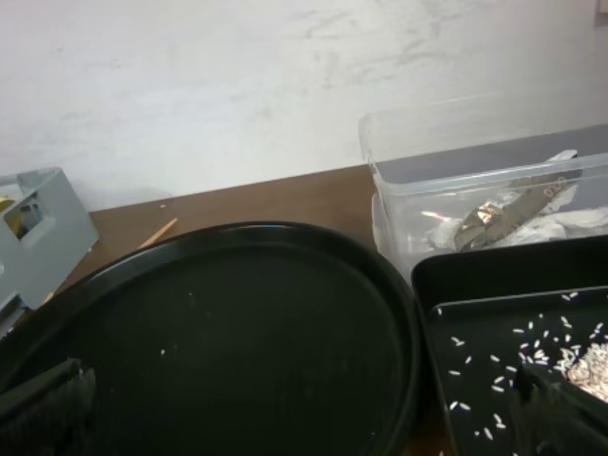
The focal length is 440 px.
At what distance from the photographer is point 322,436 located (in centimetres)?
26.5

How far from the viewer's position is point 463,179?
301 millimetres

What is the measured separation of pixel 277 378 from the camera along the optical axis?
311 millimetres

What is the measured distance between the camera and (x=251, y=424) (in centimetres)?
28.2

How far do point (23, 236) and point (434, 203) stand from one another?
42.0 cm

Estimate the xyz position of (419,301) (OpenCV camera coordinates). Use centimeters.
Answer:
(8.7, 5.5, 32.8)

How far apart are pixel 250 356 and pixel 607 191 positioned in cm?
30.5

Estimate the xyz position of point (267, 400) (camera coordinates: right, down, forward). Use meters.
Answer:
(-0.025, 0.117, 0.296)

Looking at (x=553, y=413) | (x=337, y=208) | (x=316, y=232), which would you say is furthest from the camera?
(x=337, y=208)

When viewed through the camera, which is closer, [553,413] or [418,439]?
[553,413]

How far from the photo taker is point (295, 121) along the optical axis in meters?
0.597

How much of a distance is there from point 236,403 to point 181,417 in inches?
1.52

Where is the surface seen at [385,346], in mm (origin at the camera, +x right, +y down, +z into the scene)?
(59, 86, 317)

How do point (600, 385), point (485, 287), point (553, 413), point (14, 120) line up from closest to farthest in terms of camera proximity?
point (553, 413), point (600, 385), point (485, 287), point (14, 120)

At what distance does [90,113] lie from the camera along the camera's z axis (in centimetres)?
59.1

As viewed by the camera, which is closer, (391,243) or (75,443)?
(75,443)

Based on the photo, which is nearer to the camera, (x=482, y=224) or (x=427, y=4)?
(x=482, y=224)

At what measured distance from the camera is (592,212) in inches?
13.62

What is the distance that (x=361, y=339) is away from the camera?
32.7cm

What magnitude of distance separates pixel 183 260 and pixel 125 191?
239mm

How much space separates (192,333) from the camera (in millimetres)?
370

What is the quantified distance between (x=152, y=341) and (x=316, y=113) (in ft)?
1.201

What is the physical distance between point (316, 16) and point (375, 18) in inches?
2.88
